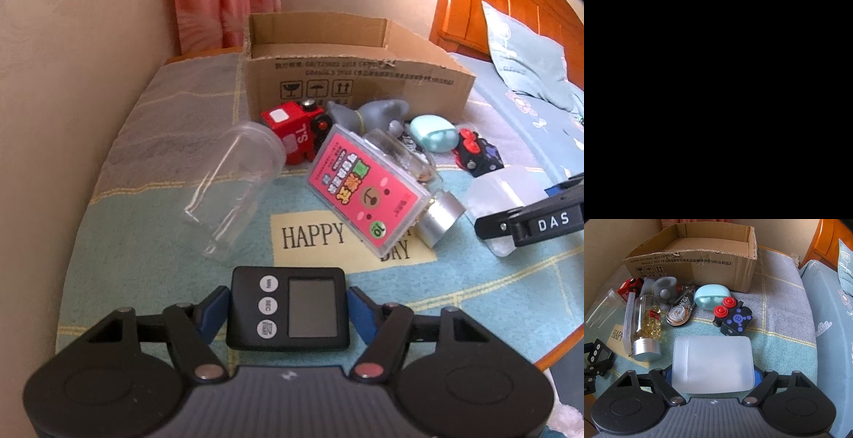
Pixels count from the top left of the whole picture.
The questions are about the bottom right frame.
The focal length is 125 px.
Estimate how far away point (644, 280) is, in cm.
18.2
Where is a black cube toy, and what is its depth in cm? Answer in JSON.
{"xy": [733, 318], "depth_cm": 16.3}
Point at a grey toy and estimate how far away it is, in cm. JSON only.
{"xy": [664, 289], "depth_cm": 17.2}
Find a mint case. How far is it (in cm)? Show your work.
Position in the image: (712, 298)
Edges: (696, 305), (725, 286)
Size in pixels = √((725 - 696)² + (305 - 286)²) = 35 px
Physical size ≈ 5.6 cm
Depth = focal length · physical size / size in pixels = 125 · 5.6 / 35 = 20.0 cm
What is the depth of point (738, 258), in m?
0.152
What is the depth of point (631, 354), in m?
0.168
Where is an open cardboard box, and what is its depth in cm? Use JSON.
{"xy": [693, 264], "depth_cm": 17.5}
